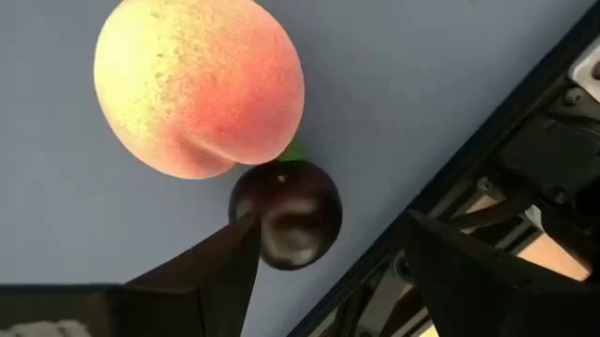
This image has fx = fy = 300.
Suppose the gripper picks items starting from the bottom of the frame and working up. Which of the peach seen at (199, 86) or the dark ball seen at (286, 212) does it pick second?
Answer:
The peach.
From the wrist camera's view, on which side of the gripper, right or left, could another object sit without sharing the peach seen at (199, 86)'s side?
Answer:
Right.
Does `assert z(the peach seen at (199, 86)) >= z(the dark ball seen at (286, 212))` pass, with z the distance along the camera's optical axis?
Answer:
No.
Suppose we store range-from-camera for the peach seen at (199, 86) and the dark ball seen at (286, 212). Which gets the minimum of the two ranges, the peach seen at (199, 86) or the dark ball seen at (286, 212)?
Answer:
The peach.
